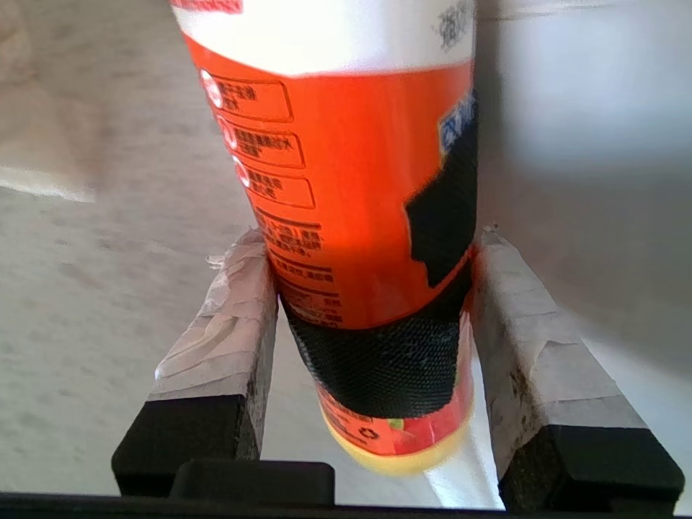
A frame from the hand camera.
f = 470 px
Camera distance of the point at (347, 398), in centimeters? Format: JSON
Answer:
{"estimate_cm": 12.7}
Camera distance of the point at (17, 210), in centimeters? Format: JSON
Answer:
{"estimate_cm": 11.3}
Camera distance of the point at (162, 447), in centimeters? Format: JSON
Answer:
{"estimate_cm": 7.1}
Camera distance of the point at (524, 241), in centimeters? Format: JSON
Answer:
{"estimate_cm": 14.3}
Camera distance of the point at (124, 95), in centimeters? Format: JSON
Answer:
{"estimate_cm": 12.4}
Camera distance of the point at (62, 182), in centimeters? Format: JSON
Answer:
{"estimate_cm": 11.8}
